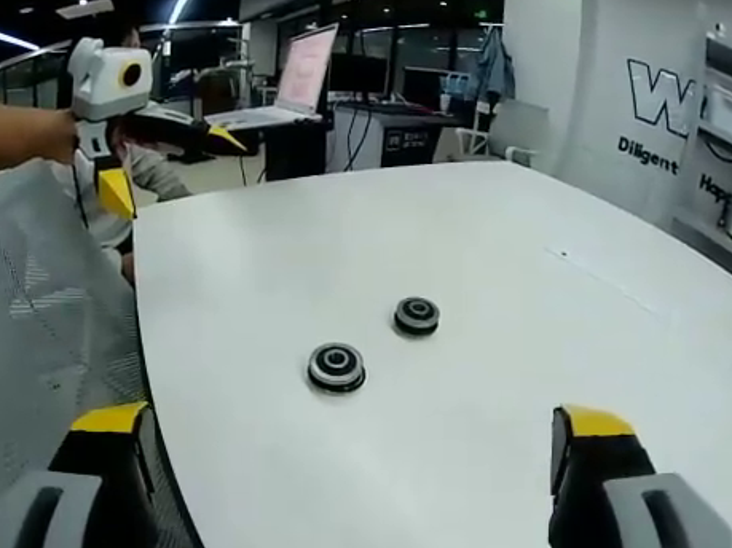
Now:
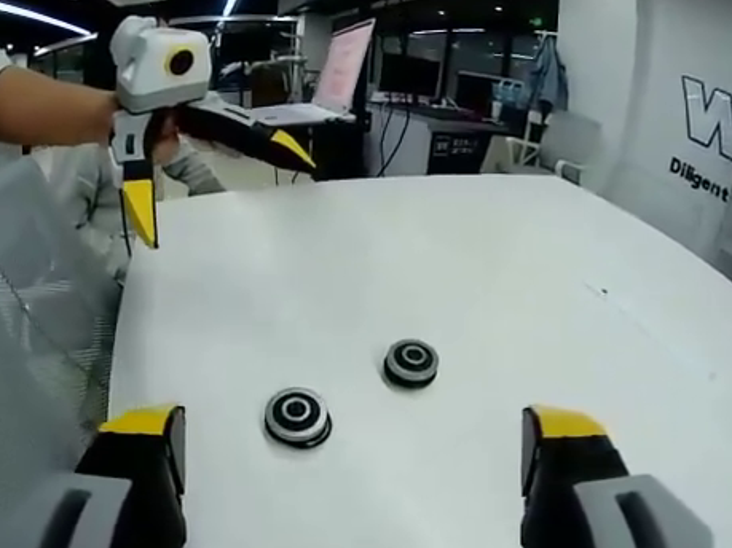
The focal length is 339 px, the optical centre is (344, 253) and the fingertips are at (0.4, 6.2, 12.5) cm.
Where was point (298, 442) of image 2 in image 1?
[338, 386]
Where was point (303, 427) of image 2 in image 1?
[344, 373]
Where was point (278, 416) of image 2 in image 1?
[321, 365]
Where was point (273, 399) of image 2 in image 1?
[315, 352]
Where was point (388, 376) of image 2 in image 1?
[398, 326]
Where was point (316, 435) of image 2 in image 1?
[354, 380]
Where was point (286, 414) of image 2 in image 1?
[328, 363]
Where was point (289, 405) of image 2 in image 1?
[330, 355]
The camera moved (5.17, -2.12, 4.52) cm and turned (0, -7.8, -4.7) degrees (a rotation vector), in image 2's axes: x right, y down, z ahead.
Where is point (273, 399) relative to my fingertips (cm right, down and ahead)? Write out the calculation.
Match in image 1: (315, 352)
Lens distortion: small
Without the rotation = (315, 352) rotated by (0, 7.8, 4.7) degrees = (353, 351)
Shift in x = 353 - 273 = 80 px
Pixels from centre = 353 - 344 = 9 px
Depth = (focal length * move right - pixels from centre * move ahead) / shift = (339 * 5.17 - 9 * 4.52) / 80 = (1752.63 - 40.68) / 80 = 1711.95 / 80 = 21.4 cm
Right of the camera ≈ -4.9 cm
Down from the camera ≈ 10.0 cm
From the fingertips = (right, down, depth) - fingertips = (-4.9, 10.0, 21.4) - (0.4, 6.2, 12.5) = (-5.3, 3.8, 8.9) cm
Is that point where the fingertips would close? no
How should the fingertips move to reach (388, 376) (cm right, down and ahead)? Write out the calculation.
Match in image 1: (398, 326)
Lens distortion: small
Without the rotation = (398, 326) rotated by (0, 7.8, 4.7) degrees = (440, 334)
Shift in x = 440 - 388 = 52 px
Pixels from centre = 440 - 344 = 96 px
Depth = (focal length * move right - pixels from centre * move ahead) / shift = (339 * 5.17 - 96 * 4.52) / 52 = (1752.63 - 433.92) / 52 = 1318.71 / 52 = 25.4 cm
Right of the camera ≈ 3.5 cm
Down from the camera ≈ 9.8 cm
From the fingertips = (right, down, depth) - fingertips = (3.5, 9.8, 25.4) - (0.4, 6.2, 12.5) = (3.1, 3.6, 12.9) cm
Is that point where the fingertips would close? no
